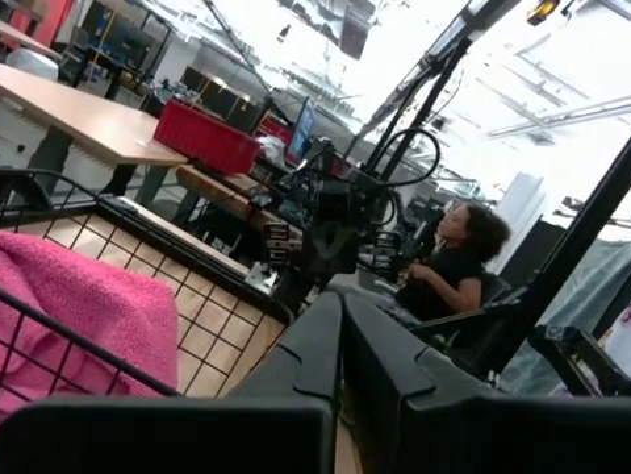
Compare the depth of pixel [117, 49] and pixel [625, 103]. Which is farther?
pixel [117, 49]
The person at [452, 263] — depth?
2.27 meters
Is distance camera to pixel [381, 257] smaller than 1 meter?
yes
